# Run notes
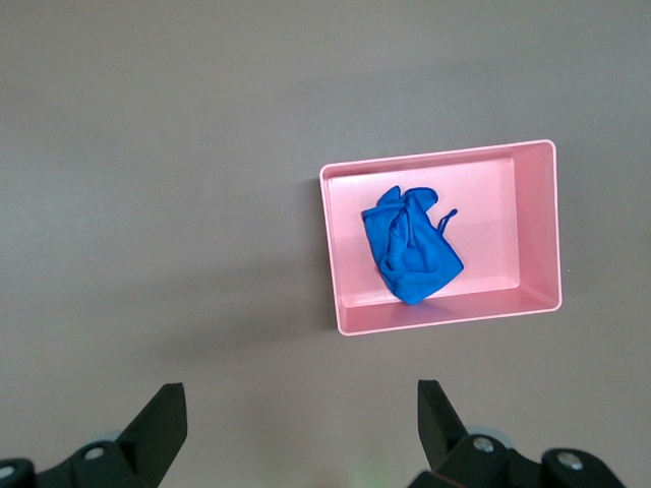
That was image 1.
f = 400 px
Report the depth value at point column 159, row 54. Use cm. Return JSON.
{"value_cm": 59.8}
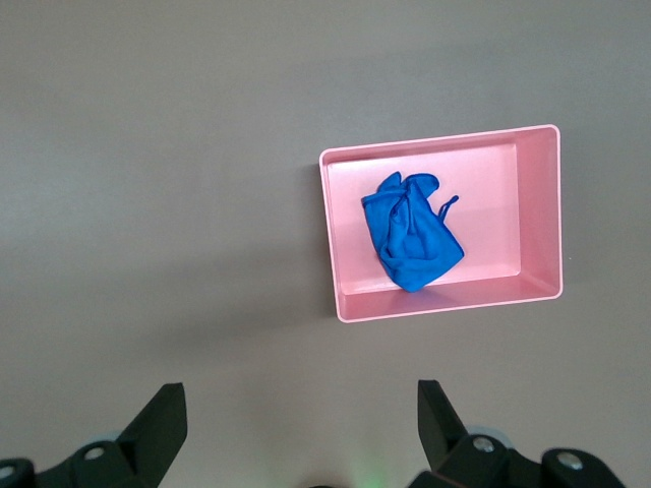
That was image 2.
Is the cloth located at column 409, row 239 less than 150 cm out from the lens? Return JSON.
{"value": true}
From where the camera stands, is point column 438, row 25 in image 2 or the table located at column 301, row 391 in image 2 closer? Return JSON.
{"value": "point column 438, row 25 in image 2"}
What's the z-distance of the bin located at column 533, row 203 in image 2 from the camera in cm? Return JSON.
{"value_cm": 59.4}
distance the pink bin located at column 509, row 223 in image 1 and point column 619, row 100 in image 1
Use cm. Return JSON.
{"value_cm": 25.3}
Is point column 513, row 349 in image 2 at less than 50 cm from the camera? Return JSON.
{"value": false}
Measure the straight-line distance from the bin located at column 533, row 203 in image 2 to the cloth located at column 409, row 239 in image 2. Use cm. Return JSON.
{"value_cm": 19.4}
